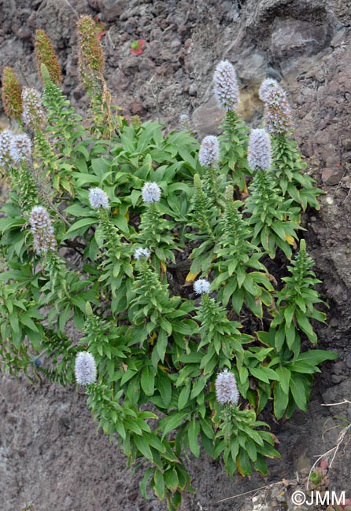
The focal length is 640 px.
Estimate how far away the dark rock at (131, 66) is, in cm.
742.2
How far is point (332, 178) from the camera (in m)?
4.883
